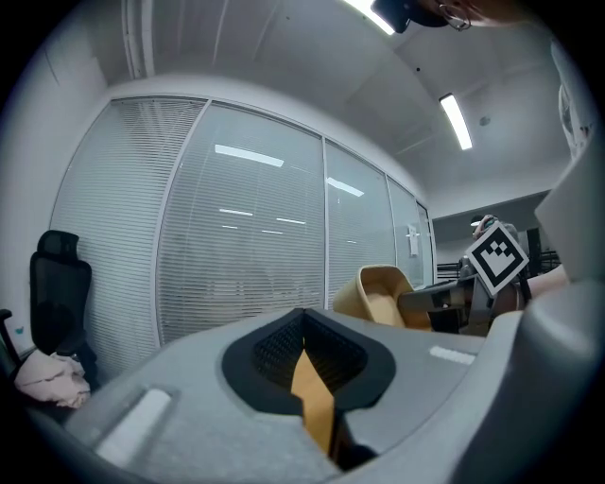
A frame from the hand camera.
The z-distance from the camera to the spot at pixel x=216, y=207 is 0.77 m.
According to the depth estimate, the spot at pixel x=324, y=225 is 1.12 m from the camera.
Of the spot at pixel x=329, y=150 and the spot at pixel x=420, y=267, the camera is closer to the spot at pixel x=329, y=150.
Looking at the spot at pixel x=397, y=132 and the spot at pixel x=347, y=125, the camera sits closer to the spot at pixel x=347, y=125.
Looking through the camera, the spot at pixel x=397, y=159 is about 2.15 m away.
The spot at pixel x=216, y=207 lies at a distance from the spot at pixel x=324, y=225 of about 0.78 m.
